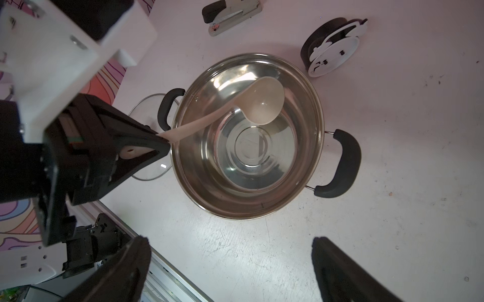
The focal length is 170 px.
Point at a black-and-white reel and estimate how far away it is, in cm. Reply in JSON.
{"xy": [331, 44], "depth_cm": 27.5}
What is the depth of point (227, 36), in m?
0.470
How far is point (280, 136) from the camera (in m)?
0.369
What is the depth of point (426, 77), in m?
0.294
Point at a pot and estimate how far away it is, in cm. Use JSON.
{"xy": [244, 167], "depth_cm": 38.9}
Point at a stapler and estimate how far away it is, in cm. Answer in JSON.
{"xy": [225, 13], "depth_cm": 43.5}
